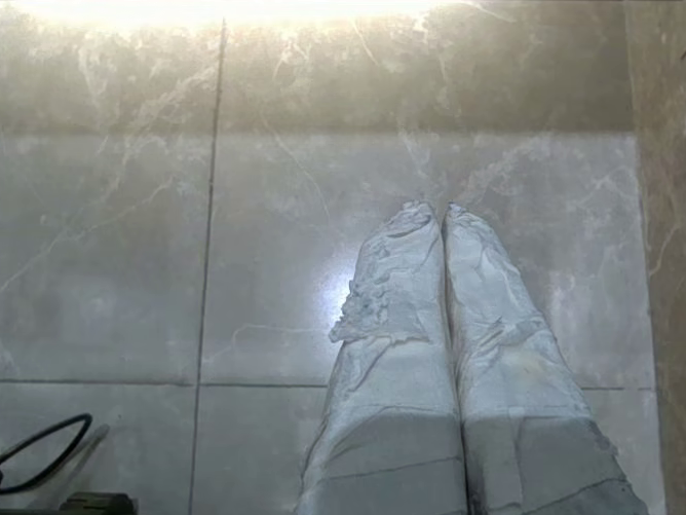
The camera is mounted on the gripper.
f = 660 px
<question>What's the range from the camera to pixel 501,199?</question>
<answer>88.1 cm</answer>
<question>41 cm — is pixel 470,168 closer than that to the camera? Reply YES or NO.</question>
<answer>NO</answer>
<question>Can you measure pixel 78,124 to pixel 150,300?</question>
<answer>27.4 cm</answer>
